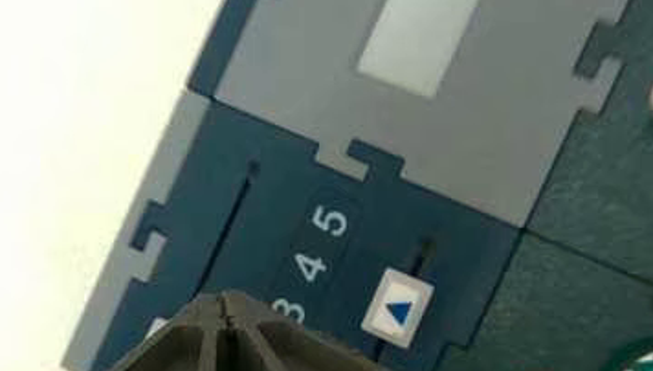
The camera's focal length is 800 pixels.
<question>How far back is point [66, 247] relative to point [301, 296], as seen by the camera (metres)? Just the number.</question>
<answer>0.101</answer>
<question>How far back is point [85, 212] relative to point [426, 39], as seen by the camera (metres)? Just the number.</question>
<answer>0.096</answer>
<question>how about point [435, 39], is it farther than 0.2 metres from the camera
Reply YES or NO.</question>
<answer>YES</answer>
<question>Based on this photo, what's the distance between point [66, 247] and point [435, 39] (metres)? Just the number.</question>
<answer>0.189</answer>
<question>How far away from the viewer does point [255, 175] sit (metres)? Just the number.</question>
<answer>0.248</answer>
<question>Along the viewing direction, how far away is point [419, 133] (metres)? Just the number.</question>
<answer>0.245</answer>
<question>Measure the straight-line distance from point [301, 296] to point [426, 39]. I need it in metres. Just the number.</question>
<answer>0.085</answer>
